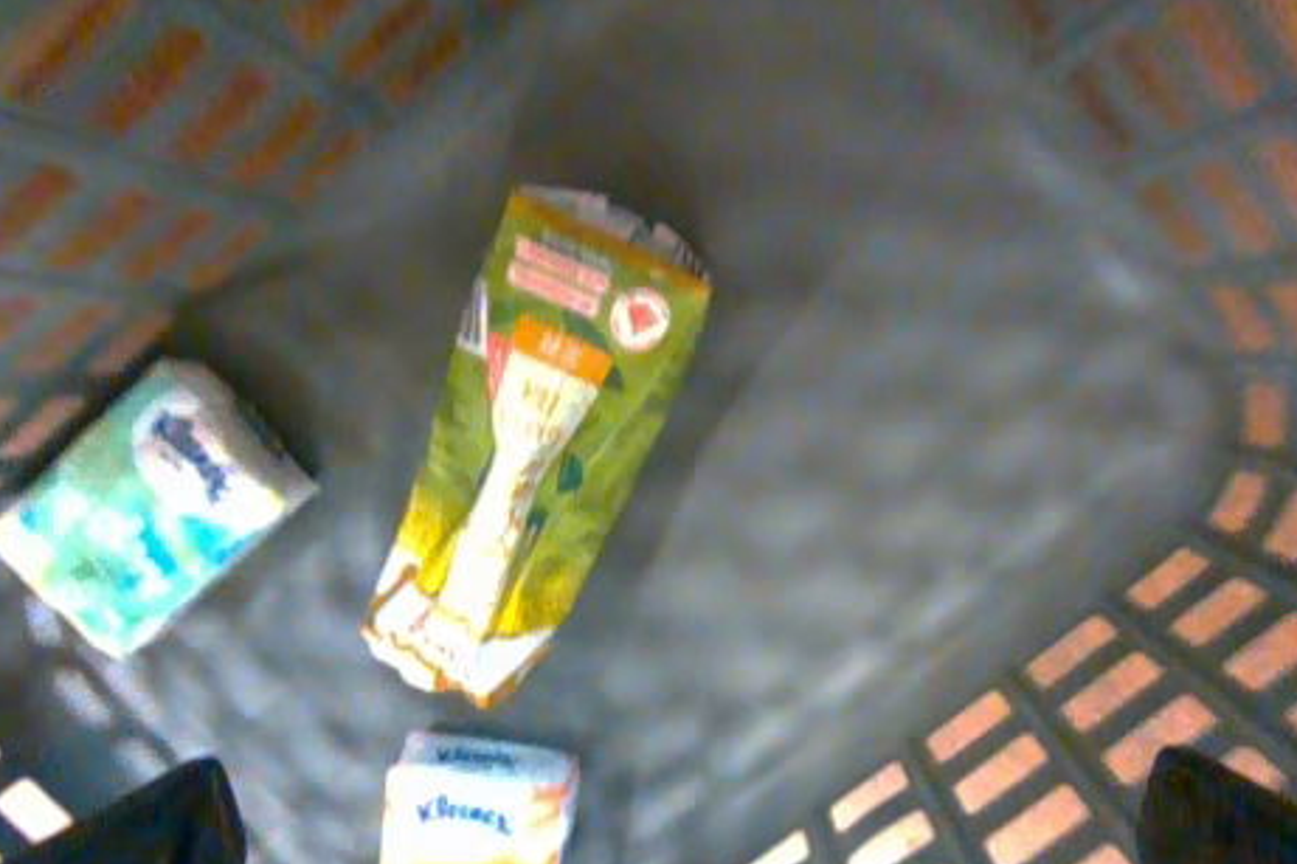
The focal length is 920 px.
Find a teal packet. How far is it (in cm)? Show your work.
Pixel: (173, 482)
Edges: (45, 603), (252, 412)
Size in pixels = √((252 − 45)² + (603 − 412)²) = 282 px
Actual size ≈ 7.7 cm
Distance = focal length × actual size / size in pixels = 920 × 7.7 / 282 = 25.1 cm
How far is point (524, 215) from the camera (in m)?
0.22
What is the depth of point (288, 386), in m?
0.27
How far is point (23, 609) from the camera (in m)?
0.28
